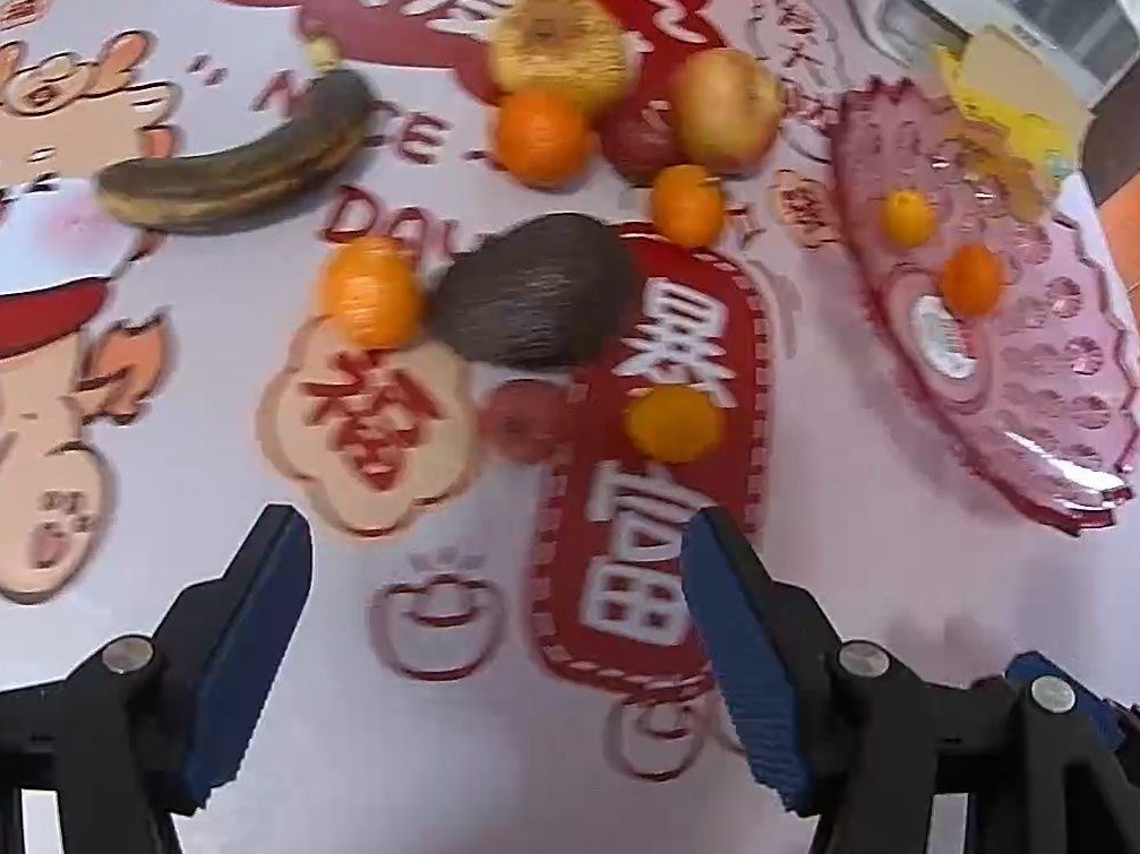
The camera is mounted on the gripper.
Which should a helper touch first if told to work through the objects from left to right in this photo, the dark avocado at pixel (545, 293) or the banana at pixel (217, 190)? the banana
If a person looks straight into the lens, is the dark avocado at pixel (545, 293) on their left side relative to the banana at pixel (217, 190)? yes
